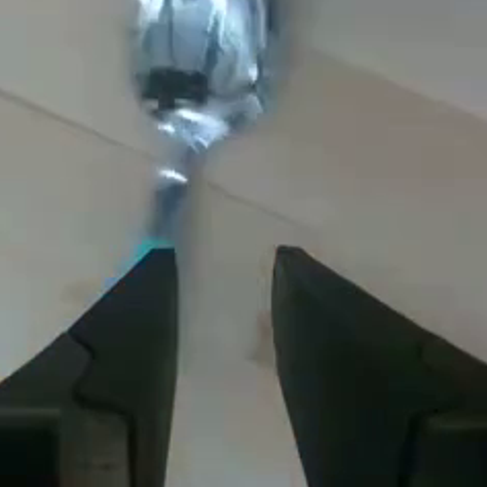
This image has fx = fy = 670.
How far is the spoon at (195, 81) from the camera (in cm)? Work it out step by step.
True span ≈ 3.6 cm
Edge pixels: (134, 81), (270, 81)
Span in the image = 270 − 134 = 136 px
Depth = focal length × true span / span in the image = 670 × 3.6 / 136 = 17.7 cm
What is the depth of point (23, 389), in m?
0.061
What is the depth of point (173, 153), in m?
0.187
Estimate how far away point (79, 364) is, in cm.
6.6
